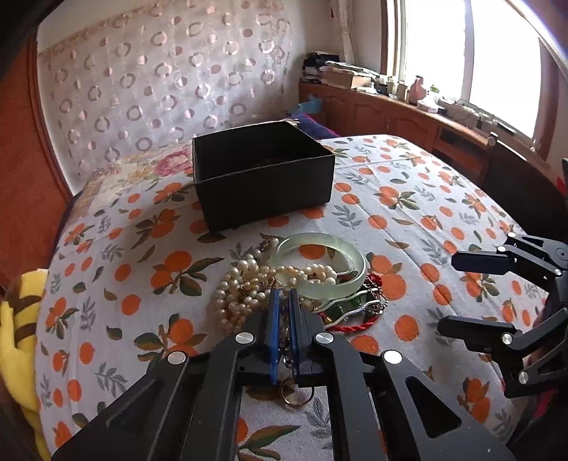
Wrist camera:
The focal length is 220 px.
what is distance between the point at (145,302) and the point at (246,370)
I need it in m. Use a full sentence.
The point at (246,370) lies at a distance from the point at (145,302) of about 0.131 m.
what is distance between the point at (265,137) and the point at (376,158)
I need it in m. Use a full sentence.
The point at (376,158) lies at a distance from the point at (265,137) of about 0.181 m.
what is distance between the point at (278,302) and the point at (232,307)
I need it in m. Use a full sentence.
The point at (232,307) lies at a distance from the point at (278,302) of about 0.041 m.
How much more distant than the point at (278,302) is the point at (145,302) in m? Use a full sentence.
Measured from the camera, the point at (145,302) sits behind the point at (278,302) by 0.041 m.
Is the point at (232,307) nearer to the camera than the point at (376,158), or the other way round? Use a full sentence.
Looking at the point at (376,158) and the point at (232,307), what sits nearer the lens is the point at (232,307).
